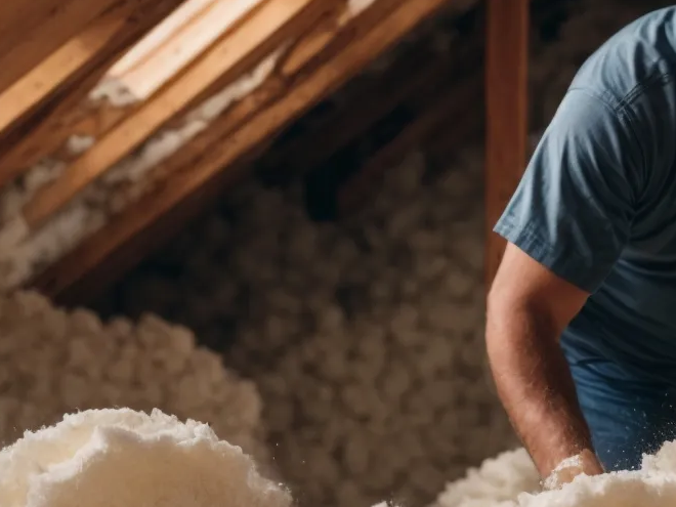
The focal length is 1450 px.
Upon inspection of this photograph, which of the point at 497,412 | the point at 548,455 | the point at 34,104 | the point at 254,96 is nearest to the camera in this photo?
the point at 548,455

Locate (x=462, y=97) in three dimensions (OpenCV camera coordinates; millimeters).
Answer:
(403, -500, 4652)

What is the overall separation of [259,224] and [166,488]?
3.29 meters

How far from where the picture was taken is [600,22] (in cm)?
439

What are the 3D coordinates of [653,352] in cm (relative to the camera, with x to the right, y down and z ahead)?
(49, 15, 221)

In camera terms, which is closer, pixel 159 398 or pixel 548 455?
pixel 548 455

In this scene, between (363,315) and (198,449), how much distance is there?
301 cm

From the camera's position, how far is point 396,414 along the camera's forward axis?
14.4 feet

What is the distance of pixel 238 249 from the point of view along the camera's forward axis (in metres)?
4.76

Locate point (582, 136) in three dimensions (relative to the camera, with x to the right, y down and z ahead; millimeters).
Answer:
(314, -150, 1846)

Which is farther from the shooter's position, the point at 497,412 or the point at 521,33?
the point at 497,412

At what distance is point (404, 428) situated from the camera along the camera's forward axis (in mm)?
4351

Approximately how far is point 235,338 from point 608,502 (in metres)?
3.34

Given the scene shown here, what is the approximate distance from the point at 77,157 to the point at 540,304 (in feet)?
6.23

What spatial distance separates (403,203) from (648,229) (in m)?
2.72

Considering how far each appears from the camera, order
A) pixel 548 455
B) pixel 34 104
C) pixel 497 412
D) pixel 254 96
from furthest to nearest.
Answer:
pixel 497 412, pixel 254 96, pixel 34 104, pixel 548 455

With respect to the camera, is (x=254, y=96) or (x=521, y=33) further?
(x=254, y=96)

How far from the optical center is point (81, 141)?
11.3ft

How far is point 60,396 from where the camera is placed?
150 inches

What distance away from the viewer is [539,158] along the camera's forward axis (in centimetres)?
190

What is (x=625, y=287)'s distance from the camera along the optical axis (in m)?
2.14

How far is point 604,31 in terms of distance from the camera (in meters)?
4.37

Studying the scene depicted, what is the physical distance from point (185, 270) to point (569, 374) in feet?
9.95
